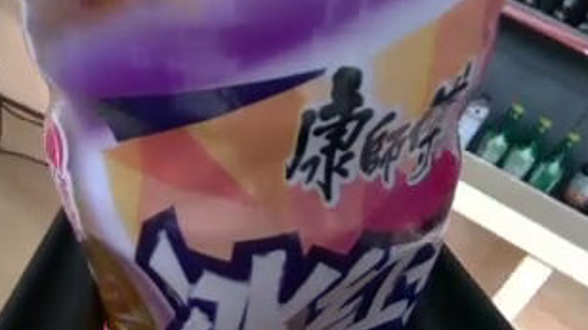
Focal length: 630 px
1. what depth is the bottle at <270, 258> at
About 7.2 cm
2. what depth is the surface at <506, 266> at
About 44.1 cm
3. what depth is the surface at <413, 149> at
About 7.3 cm
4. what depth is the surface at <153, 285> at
About 7.4 cm
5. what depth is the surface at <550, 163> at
About 176.0 cm
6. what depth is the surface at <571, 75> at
About 183.4 cm
